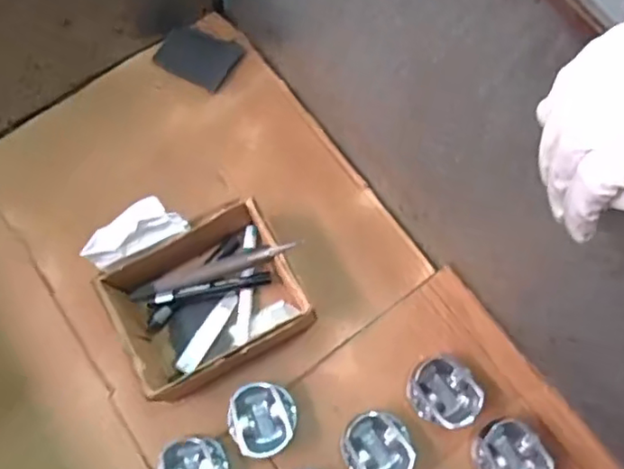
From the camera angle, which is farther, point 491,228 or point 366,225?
point 366,225

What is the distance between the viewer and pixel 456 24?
413mm

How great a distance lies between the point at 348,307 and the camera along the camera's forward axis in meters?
0.743

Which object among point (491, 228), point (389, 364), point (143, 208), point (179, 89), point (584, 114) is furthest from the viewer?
point (179, 89)

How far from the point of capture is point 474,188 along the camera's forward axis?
0.528 meters

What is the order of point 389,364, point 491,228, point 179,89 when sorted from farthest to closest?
point 179,89 → point 389,364 → point 491,228

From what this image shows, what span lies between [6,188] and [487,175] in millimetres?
579

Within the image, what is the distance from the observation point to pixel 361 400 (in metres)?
0.705

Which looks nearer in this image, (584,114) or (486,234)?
(584,114)

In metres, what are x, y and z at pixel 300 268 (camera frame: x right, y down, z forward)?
(-0.014, 0.042, 0.754)

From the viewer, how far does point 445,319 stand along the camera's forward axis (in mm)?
739

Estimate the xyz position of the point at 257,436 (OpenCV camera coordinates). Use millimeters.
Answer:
(-61, 226, 684)

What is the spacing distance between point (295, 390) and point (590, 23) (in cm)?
51.0

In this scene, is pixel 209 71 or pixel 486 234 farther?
pixel 209 71

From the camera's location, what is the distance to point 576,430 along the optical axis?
2.164 ft

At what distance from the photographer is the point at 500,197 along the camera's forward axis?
0.499 metres

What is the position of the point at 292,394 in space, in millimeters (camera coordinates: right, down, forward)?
(-22, 184, 703)

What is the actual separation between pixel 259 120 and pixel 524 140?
42.8cm

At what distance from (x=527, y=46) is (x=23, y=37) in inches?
22.50

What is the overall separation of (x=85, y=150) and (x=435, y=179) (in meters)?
0.440

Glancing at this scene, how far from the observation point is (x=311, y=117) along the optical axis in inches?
31.27

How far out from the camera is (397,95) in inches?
21.47

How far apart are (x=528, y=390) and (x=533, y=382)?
0.018 meters
